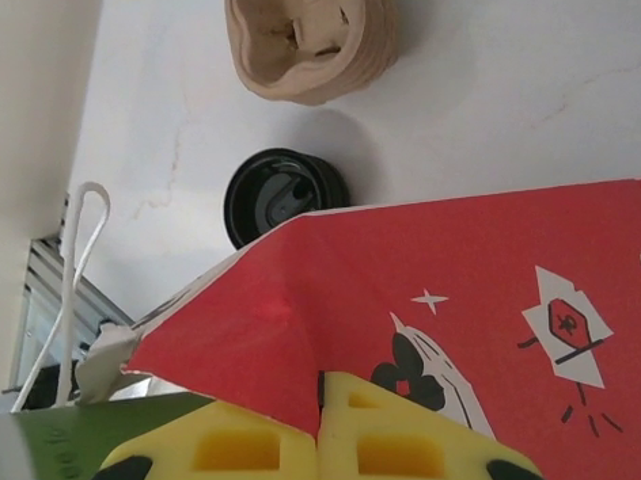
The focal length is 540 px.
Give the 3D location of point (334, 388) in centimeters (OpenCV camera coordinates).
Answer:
(0.2, 2.3, 8.4)

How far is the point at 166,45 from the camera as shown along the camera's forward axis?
0.556 m

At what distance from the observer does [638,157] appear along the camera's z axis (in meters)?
0.302

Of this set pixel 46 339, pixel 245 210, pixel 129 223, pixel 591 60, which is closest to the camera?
pixel 591 60

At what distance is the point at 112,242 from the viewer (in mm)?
641

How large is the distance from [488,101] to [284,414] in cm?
32.3

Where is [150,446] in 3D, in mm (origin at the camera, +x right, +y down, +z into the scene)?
(-21, 26, 67)

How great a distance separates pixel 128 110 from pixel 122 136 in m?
0.031

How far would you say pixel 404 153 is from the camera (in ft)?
1.287

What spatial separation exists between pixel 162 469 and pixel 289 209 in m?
0.352

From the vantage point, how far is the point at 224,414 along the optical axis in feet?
0.248

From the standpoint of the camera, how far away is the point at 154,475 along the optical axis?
61 millimetres

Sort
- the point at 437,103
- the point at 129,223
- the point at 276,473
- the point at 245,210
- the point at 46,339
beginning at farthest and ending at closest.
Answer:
1. the point at 46,339
2. the point at 129,223
3. the point at 245,210
4. the point at 437,103
5. the point at 276,473

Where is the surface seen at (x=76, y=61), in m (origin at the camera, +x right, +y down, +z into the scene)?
(-0.337, -0.247, 0.715)

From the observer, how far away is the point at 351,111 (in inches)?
16.43

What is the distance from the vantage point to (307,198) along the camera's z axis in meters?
0.400

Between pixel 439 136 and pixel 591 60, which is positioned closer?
pixel 591 60

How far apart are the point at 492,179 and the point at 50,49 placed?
61.1 cm

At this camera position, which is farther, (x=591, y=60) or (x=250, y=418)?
(x=591, y=60)

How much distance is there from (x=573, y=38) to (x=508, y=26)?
42 mm

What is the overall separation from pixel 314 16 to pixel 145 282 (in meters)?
0.365

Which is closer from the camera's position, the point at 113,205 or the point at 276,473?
the point at 276,473

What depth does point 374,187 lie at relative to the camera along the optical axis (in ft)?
1.345
